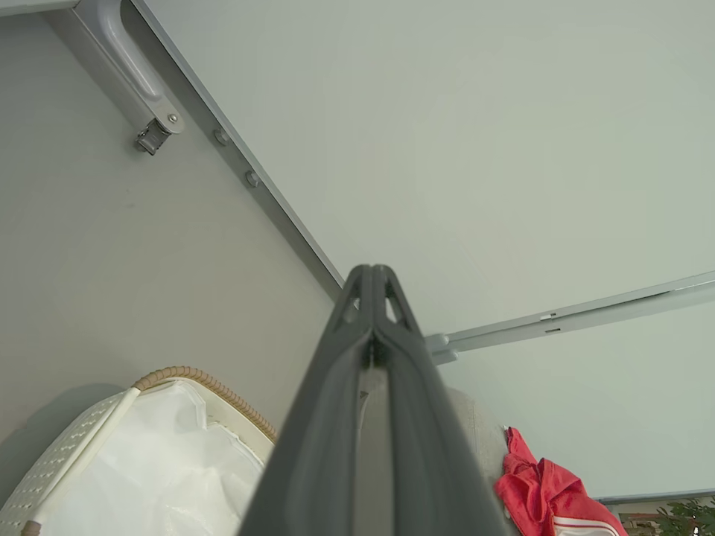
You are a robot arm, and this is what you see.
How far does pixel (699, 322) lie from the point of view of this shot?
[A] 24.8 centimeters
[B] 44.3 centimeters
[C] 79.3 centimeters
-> C
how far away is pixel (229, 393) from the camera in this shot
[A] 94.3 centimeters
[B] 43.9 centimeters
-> B
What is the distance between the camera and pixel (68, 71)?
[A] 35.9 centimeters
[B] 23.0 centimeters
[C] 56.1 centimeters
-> C
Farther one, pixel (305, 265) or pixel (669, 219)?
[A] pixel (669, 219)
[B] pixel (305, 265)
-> B
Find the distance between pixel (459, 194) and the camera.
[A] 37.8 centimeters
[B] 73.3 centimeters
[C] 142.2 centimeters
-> B
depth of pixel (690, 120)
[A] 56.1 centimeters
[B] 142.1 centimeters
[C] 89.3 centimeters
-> A
